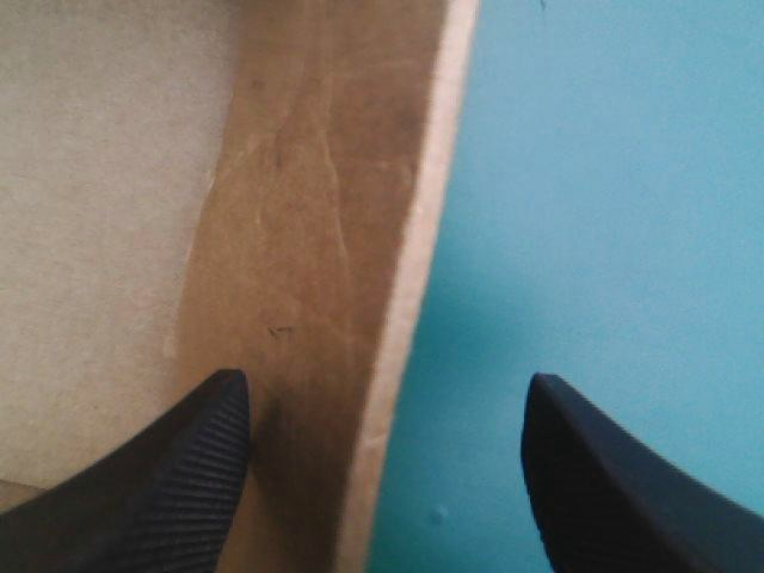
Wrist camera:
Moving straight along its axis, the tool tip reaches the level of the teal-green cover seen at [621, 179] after 0.082 m.
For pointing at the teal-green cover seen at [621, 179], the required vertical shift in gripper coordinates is up.
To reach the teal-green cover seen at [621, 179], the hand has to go right.
